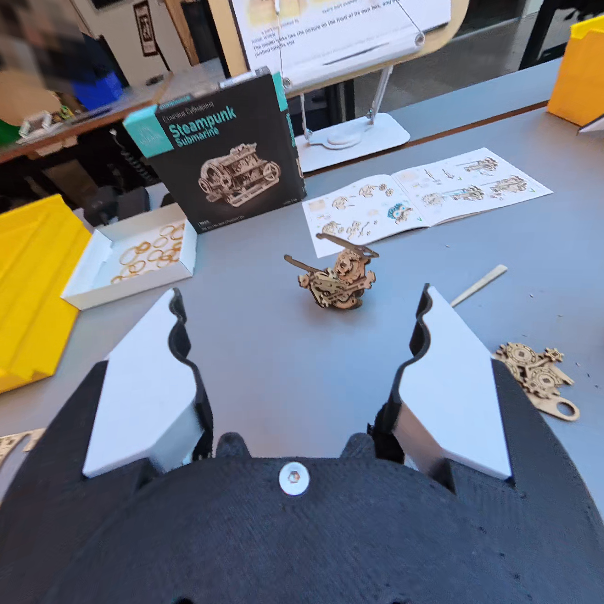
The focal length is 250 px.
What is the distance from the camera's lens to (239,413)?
0.803 feet

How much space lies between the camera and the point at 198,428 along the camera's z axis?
7.2 centimetres

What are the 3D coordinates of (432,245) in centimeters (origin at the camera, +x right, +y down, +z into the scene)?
(16.2, -7.1, 31.5)

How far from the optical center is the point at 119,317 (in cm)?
36.3

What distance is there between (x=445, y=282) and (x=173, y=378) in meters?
0.286

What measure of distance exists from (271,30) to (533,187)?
0.411 m

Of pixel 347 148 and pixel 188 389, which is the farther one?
pixel 347 148

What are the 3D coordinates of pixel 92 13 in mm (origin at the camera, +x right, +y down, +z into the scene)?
(-2439, -3353, 2944)

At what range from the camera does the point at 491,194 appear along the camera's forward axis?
0.342 metres

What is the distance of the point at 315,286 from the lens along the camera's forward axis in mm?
254

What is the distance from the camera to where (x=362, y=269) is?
10.76 inches

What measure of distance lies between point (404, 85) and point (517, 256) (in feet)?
11.162

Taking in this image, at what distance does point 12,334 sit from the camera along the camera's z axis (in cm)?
28.8

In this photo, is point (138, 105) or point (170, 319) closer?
point (170, 319)

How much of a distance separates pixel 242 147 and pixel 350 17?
22.9cm

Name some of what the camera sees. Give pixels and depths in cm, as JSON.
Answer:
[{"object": "thin wooden stick", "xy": [477, 285], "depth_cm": 26.4}, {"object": "flat wooden gear assembly", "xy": [535, 376], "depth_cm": 19.8}, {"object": "grey table", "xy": [277, 360], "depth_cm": 26.9}, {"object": "part-built wooden model", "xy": [336, 281], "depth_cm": 27.6}, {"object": "black kit box", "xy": [225, 157], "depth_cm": 35.5}, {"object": "booklet", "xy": [424, 199], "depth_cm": 36.1}]

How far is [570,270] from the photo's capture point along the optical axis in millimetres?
256
